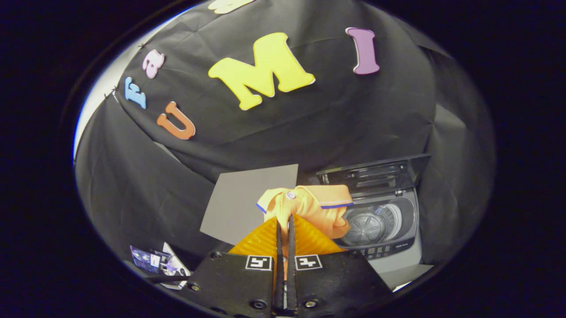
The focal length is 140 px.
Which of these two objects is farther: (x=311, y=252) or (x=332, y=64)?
(x=332, y=64)

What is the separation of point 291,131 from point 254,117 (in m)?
0.125

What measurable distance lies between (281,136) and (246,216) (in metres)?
0.313

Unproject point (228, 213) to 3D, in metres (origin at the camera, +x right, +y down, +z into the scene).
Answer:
(-0.120, 0.114, 0.266)

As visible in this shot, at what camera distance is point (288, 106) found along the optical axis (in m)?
0.362

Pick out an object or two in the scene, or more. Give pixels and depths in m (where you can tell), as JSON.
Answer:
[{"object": "grey flat board", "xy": [241, 198], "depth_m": 0.273}, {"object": "grey top-loading washing machine", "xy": [393, 247]}, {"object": "steel drum", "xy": [371, 225]}, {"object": "orange polo shirt", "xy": [316, 207], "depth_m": 0.144}]

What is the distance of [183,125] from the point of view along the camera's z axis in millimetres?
413

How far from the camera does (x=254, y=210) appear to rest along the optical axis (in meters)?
0.242

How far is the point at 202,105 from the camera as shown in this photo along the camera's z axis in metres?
0.346

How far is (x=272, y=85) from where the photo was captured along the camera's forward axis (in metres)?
0.293

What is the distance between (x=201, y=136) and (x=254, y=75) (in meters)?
0.333

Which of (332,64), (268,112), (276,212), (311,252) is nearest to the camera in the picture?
(311,252)

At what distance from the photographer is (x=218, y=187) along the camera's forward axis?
0.332 m

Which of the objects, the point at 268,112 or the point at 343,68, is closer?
the point at 343,68

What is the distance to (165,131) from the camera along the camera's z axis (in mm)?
427

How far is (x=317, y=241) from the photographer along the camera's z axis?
92mm

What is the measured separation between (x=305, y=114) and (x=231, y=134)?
254 millimetres

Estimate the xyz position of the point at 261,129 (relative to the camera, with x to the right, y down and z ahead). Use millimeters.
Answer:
(-81, -129, 438)
